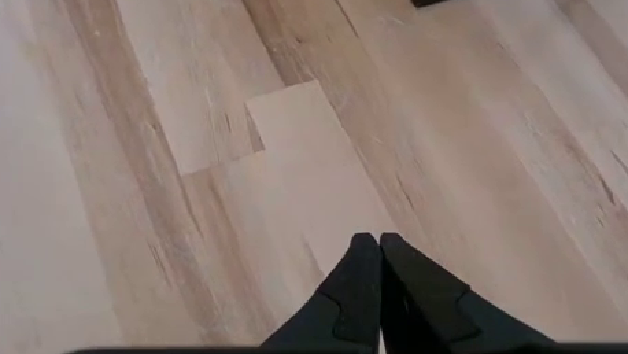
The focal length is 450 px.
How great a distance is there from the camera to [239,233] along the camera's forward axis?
8.40 inches

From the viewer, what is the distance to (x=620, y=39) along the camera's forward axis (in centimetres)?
30.2

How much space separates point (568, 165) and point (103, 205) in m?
0.250

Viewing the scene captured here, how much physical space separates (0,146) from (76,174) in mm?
39

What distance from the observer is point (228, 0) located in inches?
10.71

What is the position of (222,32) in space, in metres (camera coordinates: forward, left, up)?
(0.262, 0.052, 0.084)

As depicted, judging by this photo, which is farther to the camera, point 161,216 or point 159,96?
point 159,96

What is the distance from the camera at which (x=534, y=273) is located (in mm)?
222

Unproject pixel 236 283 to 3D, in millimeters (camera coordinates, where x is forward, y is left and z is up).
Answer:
(204, 35, -48)

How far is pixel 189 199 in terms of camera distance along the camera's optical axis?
0.715 ft

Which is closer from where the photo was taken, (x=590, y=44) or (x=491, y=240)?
(x=491, y=240)

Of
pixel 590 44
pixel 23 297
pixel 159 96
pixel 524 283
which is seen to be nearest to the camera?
pixel 23 297

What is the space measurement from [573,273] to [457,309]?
196mm

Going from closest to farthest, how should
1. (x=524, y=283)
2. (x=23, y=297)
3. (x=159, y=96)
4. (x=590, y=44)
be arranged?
(x=23, y=297) < (x=524, y=283) < (x=159, y=96) < (x=590, y=44)

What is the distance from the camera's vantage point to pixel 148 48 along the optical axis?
0.824 feet

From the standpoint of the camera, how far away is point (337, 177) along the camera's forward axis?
9.12 inches

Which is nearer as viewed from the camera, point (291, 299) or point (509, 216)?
point (291, 299)

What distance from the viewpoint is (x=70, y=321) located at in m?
0.190

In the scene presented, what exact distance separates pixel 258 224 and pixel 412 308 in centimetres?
15.0

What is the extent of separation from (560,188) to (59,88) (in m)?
0.274

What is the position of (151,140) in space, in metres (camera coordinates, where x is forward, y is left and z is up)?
(0.228, 0.081, 0.018)

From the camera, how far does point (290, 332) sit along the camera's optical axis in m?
0.061

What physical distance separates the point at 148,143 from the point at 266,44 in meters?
0.088
